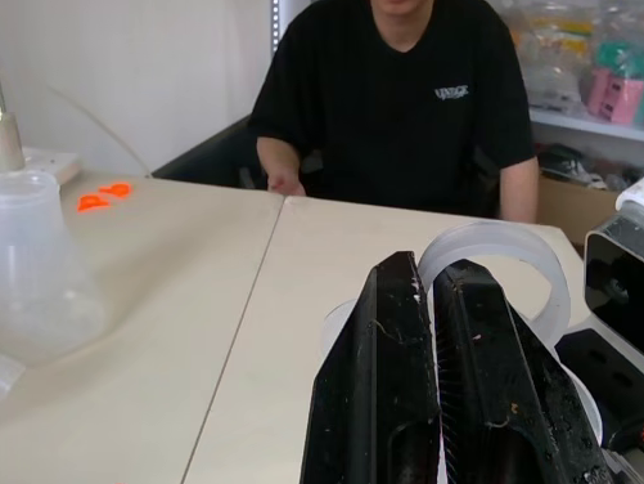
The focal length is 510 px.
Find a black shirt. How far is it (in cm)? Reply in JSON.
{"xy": [395, 85], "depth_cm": 94.3}
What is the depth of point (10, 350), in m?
0.372
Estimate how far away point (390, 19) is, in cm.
87.1
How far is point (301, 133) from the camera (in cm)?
102.5
